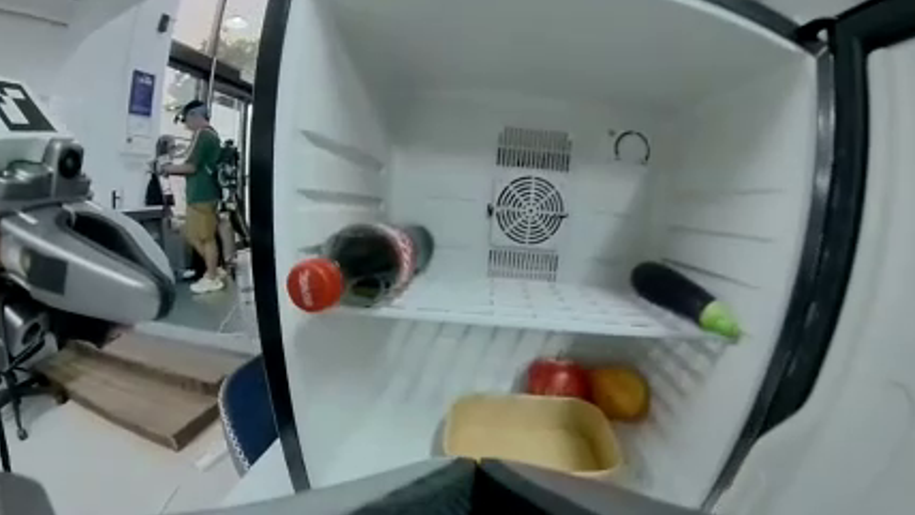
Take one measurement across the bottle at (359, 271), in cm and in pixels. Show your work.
Physical span ≈ 6.1 cm
Endpoints: (356, 225), (363, 306)
Apparent span = √((363 − 356)² + (306 − 225)²) = 81 px
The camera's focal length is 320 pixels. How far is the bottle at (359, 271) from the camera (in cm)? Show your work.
Distance = focal length × physical span ÷ apparent span = 320 × 6.1 ÷ 81 = 24.1 cm
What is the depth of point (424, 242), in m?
0.350
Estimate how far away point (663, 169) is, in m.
0.358
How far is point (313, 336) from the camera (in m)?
0.240
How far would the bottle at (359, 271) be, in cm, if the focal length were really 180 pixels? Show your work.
Distance = focal length × physical span ÷ apparent span = 180 × 6.1 ÷ 81 = 13.6 cm
